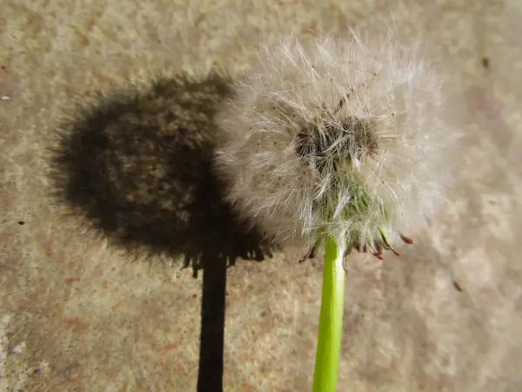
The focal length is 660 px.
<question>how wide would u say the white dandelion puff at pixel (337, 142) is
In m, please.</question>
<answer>About 0.042 m.</answer>
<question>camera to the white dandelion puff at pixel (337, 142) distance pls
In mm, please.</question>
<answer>About 113 mm.</answer>
